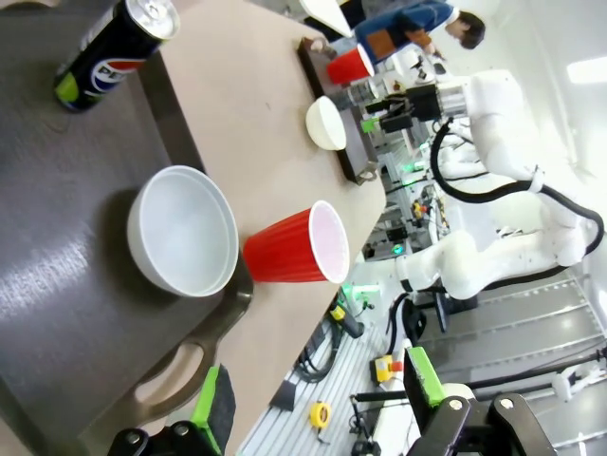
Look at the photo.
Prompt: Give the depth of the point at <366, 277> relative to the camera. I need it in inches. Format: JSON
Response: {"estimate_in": 40.8}

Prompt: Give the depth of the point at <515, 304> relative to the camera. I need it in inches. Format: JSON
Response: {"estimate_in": 129.5}

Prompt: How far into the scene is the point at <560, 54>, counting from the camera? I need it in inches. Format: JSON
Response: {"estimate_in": 100.2}

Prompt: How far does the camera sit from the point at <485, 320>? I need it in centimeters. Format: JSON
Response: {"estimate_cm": 329.7}

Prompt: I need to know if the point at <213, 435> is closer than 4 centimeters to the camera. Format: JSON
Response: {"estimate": false}

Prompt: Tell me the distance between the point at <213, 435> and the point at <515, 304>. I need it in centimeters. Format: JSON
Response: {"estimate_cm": 406.7}

